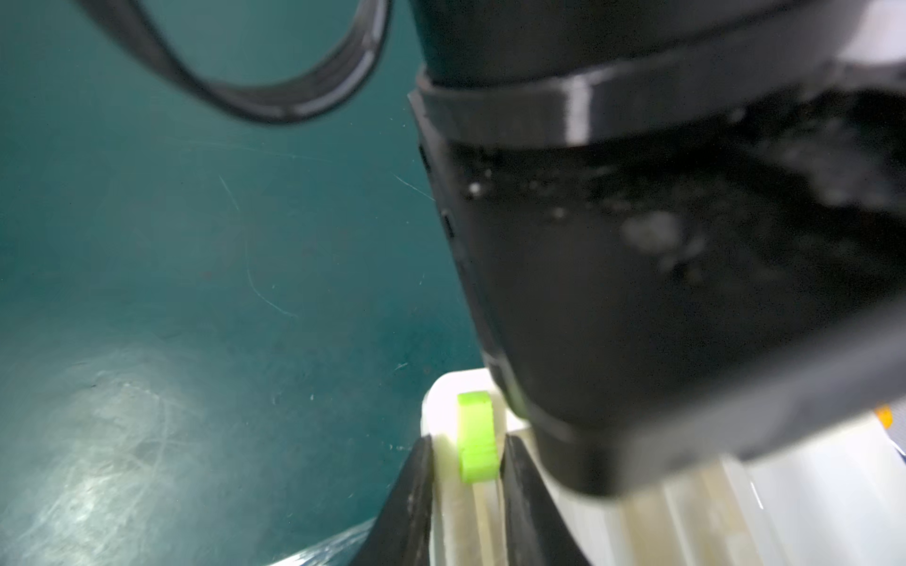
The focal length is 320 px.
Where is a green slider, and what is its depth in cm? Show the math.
Location: (473, 436)
Opposite edges: (457, 439), (495, 435)
Span in pixels = sqrt((495 - 457)^2 + (439 - 435)^2) = 38 px
Physical span: about 1.2 cm
Distance = focal length * physical span / span in pixels = 320 * 1.2 / 38 = 10.1 cm
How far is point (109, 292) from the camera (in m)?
0.168
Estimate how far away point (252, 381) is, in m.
0.166
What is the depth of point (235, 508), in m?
0.143
